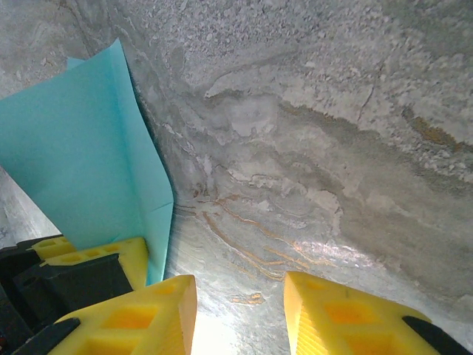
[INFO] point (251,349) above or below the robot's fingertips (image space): below
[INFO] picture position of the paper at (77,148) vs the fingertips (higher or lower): higher
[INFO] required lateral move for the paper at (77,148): left
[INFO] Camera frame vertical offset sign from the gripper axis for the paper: up
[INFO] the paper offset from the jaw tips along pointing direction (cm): 9.9
